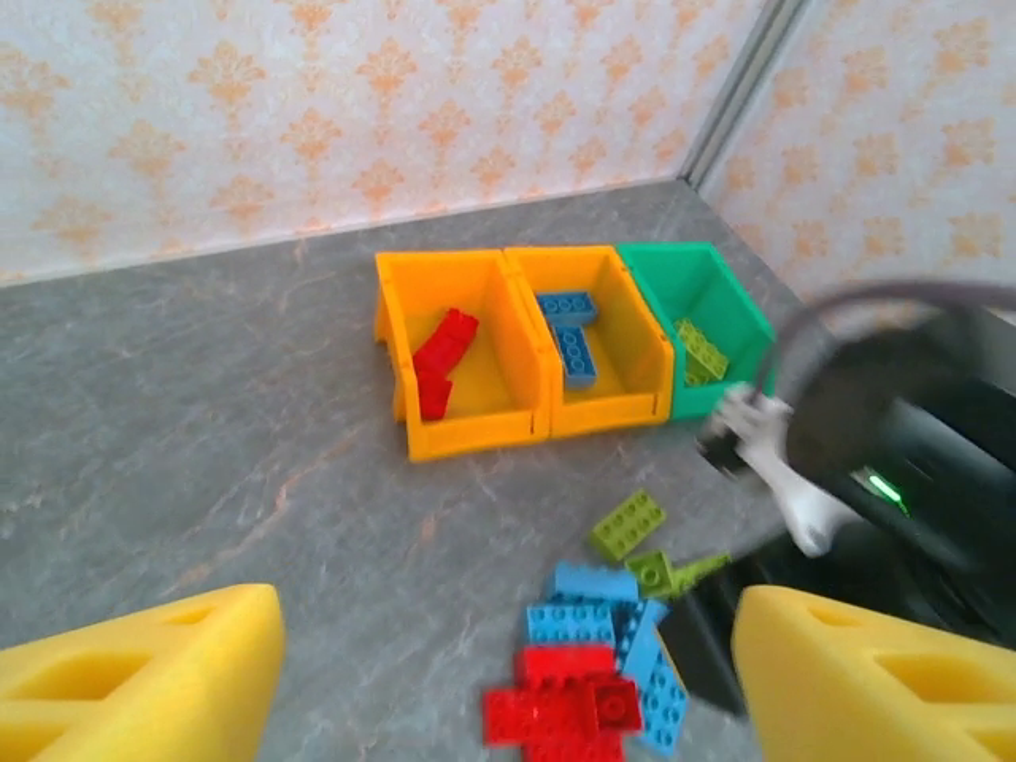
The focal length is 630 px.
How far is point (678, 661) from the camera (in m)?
0.298
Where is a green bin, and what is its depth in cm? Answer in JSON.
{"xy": [686, 281], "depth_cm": 68.1}
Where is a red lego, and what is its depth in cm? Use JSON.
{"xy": [442, 350], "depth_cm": 56.4}
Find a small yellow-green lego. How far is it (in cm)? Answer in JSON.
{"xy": [637, 516], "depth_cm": 51.4}
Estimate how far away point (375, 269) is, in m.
0.645
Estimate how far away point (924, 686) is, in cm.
7.2
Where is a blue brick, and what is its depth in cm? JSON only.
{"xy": [551, 623], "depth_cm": 44.5}
